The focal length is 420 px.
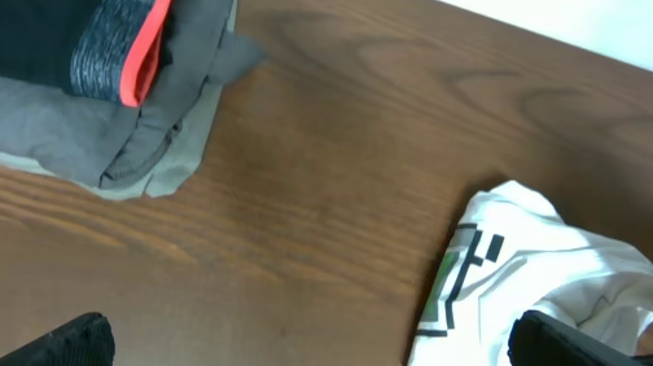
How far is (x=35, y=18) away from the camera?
0.916ft

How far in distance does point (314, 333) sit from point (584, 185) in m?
0.342

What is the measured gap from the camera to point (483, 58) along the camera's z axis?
1.605ft

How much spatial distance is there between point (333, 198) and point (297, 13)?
205mm

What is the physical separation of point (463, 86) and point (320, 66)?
0.532 ft

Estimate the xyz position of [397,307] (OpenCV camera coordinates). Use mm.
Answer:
(63, 112, 380)

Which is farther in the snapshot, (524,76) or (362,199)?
(524,76)

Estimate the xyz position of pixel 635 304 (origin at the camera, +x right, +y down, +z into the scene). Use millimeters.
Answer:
(246, 97, 339)

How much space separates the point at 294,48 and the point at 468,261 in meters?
0.267

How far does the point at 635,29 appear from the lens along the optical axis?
0.494 metres

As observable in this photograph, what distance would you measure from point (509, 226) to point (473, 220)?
0.101 feet

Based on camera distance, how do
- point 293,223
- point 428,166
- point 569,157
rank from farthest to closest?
point 569,157 → point 428,166 → point 293,223

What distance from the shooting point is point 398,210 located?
1.338 ft

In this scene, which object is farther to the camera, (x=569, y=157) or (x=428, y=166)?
(x=569, y=157)

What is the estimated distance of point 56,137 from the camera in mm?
288

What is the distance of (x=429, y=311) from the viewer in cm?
36.4

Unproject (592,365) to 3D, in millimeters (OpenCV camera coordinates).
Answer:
(44, 31, 71)

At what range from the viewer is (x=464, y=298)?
35.4 centimetres

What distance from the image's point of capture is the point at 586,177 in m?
0.475

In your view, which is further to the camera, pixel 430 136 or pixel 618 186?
pixel 618 186

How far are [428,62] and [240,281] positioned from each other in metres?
0.307

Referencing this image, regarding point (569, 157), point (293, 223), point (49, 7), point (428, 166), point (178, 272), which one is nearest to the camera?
point (49, 7)

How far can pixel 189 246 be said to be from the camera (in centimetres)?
35.2
